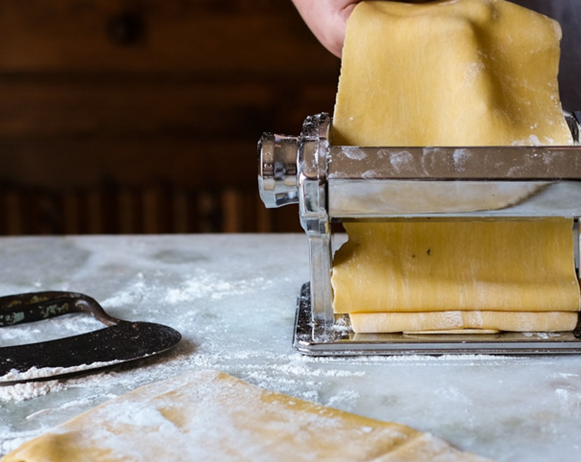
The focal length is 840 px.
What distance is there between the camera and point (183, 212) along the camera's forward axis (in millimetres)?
2195

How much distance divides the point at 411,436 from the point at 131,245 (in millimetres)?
562

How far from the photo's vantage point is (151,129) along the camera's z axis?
2145mm

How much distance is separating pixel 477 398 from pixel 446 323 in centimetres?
10

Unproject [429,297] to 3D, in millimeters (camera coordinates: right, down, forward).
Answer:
(107, 51, 642)

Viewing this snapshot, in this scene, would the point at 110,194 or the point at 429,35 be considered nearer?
the point at 429,35

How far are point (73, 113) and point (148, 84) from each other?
21 cm

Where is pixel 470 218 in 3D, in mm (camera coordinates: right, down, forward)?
(133, -9, 618)

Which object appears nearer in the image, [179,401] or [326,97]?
[179,401]

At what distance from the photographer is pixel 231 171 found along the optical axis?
7.21 ft

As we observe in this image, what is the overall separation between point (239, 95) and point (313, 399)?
164 centimetres

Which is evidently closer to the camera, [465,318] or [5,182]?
[465,318]

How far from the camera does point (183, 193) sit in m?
2.20

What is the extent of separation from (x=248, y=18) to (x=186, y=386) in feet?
5.34

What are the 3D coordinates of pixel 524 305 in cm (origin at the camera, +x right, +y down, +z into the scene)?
(18, 6, 63)

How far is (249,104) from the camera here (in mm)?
2140

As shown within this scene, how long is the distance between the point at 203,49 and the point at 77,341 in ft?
4.99

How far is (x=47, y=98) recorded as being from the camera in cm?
213

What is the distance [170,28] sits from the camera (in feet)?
6.79

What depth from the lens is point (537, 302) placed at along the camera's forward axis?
63 cm

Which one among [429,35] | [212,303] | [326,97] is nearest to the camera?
[429,35]

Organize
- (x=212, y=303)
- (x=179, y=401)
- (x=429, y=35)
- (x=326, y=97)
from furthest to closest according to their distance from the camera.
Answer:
(x=326, y=97)
(x=212, y=303)
(x=429, y=35)
(x=179, y=401)

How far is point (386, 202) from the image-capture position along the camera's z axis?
603mm
